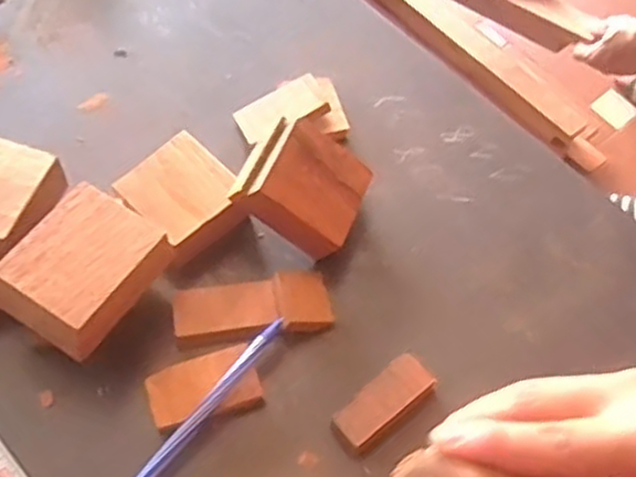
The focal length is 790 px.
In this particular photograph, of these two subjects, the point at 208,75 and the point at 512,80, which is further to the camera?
the point at 512,80

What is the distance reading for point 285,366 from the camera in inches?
16.46

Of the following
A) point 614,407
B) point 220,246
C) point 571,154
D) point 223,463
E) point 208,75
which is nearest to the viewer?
point 614,407

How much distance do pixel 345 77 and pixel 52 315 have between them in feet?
0.82

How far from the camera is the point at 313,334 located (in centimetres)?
42.5

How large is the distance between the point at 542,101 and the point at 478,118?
106.4cm

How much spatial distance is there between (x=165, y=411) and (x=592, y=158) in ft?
4.27

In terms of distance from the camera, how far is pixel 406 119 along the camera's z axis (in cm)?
50.5

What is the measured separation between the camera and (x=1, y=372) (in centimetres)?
40.9

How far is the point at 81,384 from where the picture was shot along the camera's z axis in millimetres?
408

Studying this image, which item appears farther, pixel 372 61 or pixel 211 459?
pixel 372 61

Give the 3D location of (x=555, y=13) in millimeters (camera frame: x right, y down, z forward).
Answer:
(387, -366, 1287)

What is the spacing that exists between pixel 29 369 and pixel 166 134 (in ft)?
0.54

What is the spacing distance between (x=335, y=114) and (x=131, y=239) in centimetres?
16.4

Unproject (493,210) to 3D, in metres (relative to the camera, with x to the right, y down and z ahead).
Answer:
(0.105, -0.017, 0.474)

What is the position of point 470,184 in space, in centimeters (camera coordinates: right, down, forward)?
(9.3, -3.3, 48.3)

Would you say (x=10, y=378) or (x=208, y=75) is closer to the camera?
(x=10, y=378)

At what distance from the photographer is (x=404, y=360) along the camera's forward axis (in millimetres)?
410

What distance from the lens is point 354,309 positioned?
43.6cm

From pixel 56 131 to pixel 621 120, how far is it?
56.22 inches

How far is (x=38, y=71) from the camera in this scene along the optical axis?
1.684 ft

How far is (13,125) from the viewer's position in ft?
1.61

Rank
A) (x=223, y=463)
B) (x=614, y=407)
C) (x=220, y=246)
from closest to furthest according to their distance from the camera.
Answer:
(x=614, y=407) < (x=223, y=463) < (x=220, y=246)
